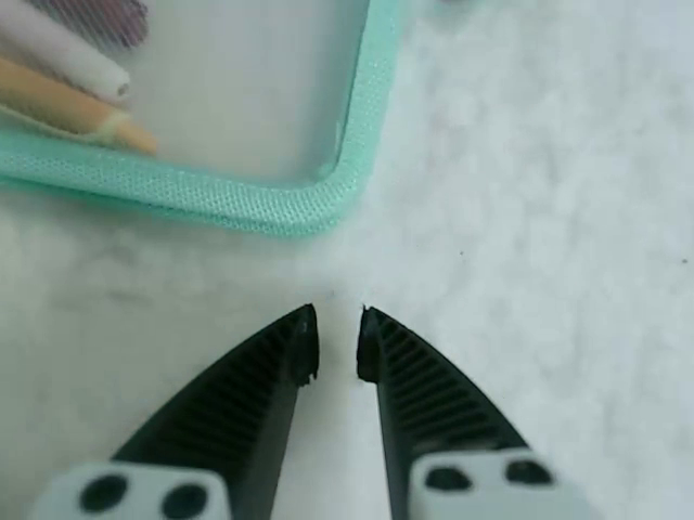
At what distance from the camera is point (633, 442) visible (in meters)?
0.166

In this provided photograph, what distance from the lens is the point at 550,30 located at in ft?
0.595

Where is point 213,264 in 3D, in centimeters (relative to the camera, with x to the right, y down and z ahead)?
(-4.7, 0.1, 15.9)

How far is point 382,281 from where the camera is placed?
0.165 metres

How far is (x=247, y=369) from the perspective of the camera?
10.9 centimetres

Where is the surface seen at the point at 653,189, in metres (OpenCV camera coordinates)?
(0.107, -0.026, 0.177)

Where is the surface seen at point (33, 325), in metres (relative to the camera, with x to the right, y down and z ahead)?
(-0.101, 0.020, 0.153)

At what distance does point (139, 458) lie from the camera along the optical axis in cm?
8.6

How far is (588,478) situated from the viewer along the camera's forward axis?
163 mm

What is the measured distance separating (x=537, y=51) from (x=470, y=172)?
0.174 ft

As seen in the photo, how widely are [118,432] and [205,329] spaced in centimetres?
4.0

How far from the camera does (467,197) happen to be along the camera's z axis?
172 mm

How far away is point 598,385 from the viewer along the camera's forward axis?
168 mm

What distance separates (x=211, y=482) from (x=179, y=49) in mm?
142

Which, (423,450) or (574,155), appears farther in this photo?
(574,155)

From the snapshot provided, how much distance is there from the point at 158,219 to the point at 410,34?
11.0 cm

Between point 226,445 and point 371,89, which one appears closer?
point 226,445

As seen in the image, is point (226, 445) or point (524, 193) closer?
point (226, 445)

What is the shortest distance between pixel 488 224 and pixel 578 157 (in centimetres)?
4.2

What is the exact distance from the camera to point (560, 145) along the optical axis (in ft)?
0.579
